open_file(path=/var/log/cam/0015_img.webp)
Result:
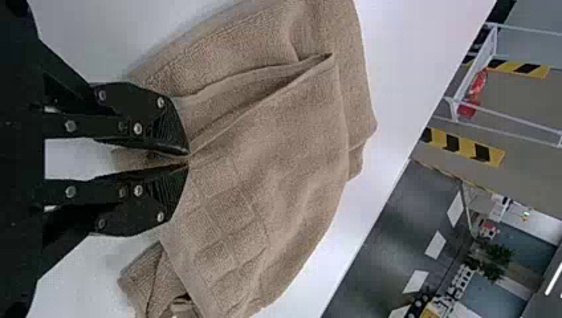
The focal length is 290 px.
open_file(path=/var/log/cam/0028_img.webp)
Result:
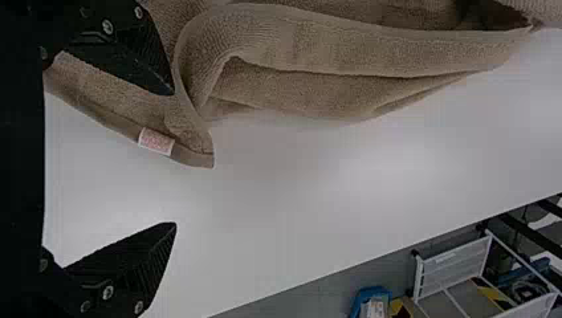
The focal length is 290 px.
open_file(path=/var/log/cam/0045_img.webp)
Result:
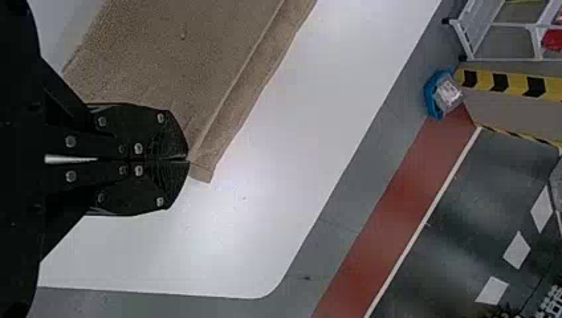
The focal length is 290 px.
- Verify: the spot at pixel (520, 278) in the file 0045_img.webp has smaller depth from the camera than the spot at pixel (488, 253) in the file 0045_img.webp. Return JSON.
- {"answer": false}
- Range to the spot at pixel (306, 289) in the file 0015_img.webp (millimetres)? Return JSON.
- {"answer_mm": 483}
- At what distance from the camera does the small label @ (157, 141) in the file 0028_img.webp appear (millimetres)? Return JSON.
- {"answer_mm": 247}
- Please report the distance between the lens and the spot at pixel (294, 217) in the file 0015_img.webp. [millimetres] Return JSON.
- {"answer_mm": 282}
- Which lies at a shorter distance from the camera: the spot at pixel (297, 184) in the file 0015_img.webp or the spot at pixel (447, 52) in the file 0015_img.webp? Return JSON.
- {"answer": "spot at pixel (297, 184) in the file 0015_img.webp"}
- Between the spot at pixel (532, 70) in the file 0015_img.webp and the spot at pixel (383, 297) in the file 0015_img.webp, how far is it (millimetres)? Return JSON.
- {"answer_mm": 4102}
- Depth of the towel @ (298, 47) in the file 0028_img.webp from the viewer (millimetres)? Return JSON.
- {"answer_mm": 237}
